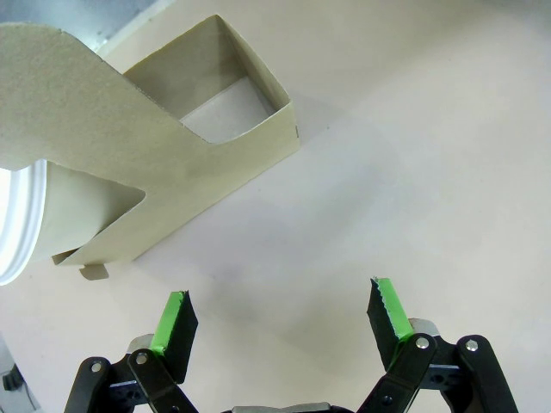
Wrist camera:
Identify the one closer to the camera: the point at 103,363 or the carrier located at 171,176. point at 103,363
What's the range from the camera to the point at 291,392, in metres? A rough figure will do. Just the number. 0.23
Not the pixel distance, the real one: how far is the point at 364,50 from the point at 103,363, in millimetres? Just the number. 294
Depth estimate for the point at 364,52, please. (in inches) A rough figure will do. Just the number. 10
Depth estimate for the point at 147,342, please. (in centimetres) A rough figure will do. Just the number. 11
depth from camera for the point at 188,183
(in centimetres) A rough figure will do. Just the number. 19
